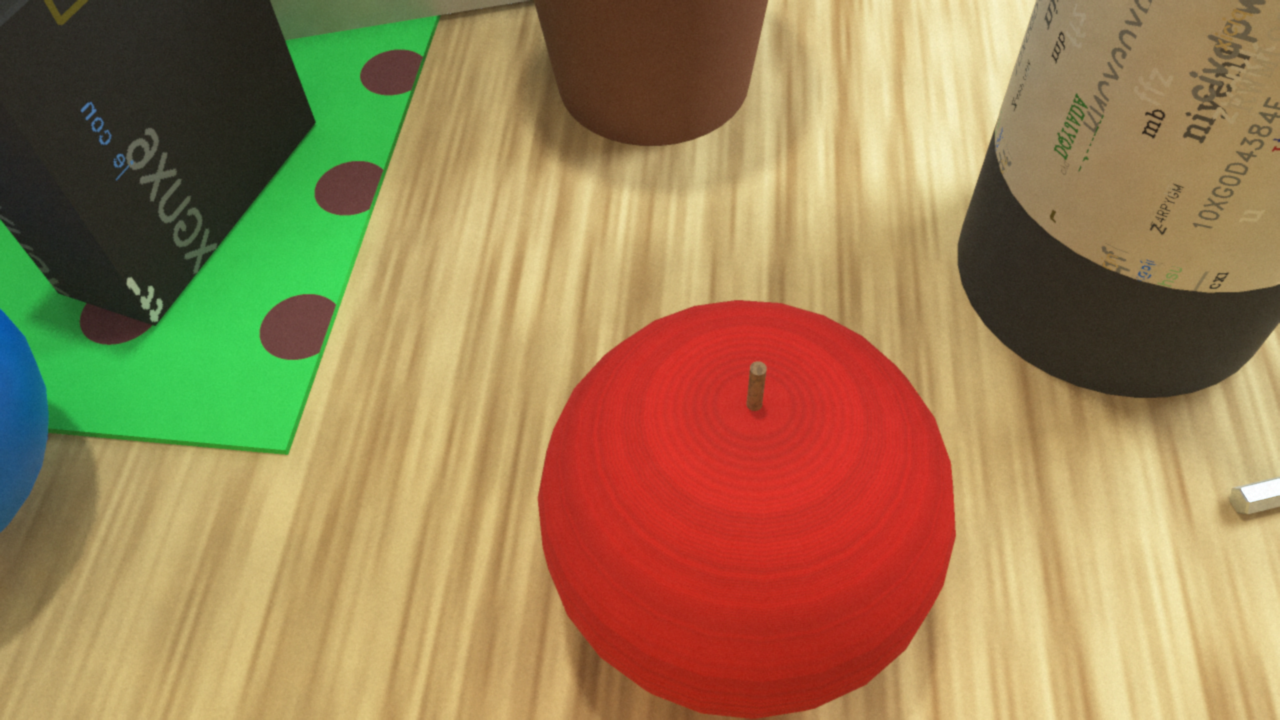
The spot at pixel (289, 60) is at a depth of 28.4 cm.
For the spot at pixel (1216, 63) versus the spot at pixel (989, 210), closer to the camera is the spot at pixel (1216, 63).
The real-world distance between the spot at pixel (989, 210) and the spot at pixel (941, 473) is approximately 9.0 cm.
